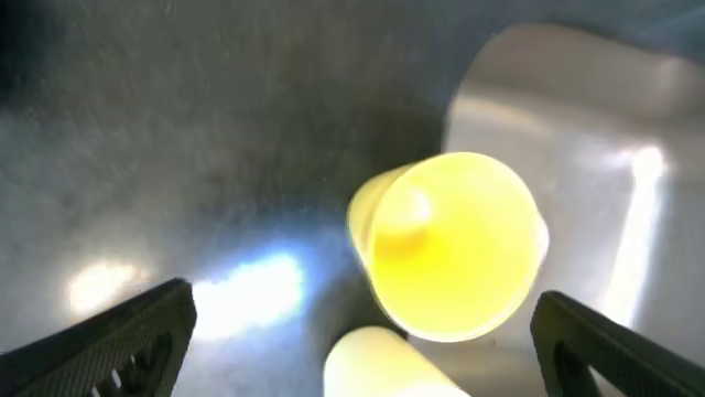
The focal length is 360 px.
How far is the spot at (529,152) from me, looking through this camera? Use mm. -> approximately 261 mm
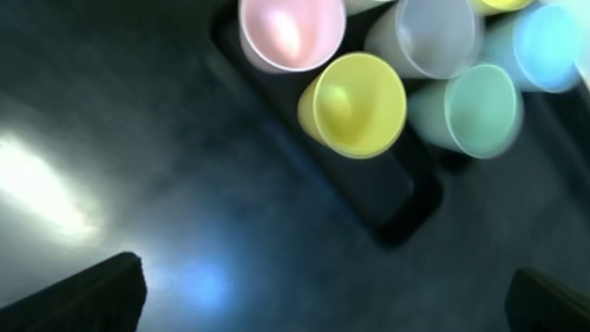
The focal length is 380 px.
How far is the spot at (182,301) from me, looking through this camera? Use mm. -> approximately 343 mm
